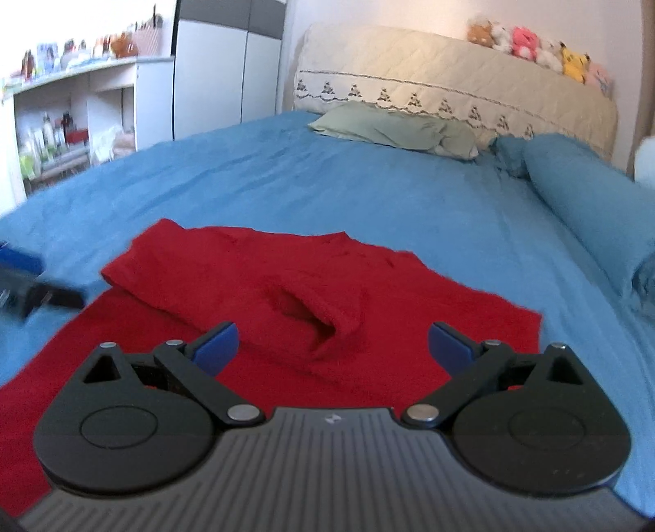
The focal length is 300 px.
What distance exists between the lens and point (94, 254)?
364 mm

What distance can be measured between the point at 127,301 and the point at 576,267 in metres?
0.739

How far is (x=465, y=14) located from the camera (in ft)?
3.791

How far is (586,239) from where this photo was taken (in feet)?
1.643

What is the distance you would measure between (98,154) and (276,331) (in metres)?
1.120

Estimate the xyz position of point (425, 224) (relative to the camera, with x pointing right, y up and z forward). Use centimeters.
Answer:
(17.7, 7.0, 57.1)

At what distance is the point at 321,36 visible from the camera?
1305 millimetres

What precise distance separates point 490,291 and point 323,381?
0.279 meters

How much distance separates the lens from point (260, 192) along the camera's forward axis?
640mm

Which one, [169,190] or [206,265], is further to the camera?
[169,190]

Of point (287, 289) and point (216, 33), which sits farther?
point (216, 33)

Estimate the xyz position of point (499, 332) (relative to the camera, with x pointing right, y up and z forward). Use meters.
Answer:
(0.192, -0.084, 0.310)

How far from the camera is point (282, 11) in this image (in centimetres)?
138.6

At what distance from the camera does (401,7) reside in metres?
1.253

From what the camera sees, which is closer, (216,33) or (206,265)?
(206,265)

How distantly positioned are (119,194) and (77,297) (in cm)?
35.4

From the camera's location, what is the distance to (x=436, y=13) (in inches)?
47.68

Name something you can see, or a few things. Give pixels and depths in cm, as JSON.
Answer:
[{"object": "green pillow", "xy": [393, 129], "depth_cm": 115.1}, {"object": "rolled blue duvet", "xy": [594, 213], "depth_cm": 48.3}]
